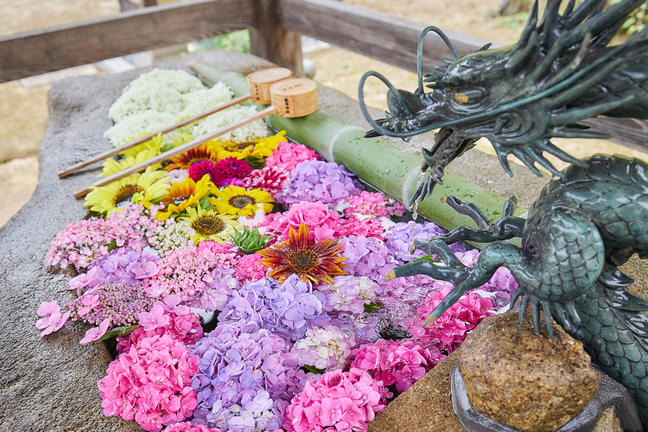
1. Which one is farther, camera-wise: the green bamboo pipe or the purple hydrangea at (276, 307)?
The green bamboo pipe
2. Which one is farther, camera-wise: the spot at (500, 181) or the spot at (272, 345)?
The spot at (500, 181)
3. Which one is farther, camera-wise: the spot at (292, 284) or the spot at (238, 204)?
The spot at (238, 204)
4. How far do you reckon the purple hydrangea at (276, 307) is from the spot at (272, 345)?
5 cm
